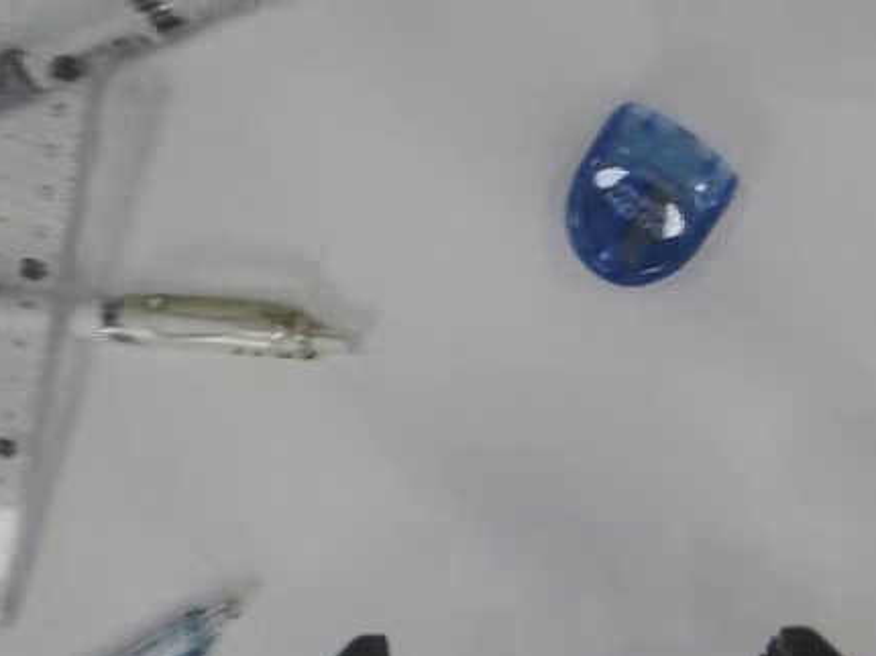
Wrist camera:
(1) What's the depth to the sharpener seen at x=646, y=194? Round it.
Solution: It's roughly 24 centimetres from the lens.
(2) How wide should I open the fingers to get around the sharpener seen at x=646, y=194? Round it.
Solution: My estimate is 4 centimetres.
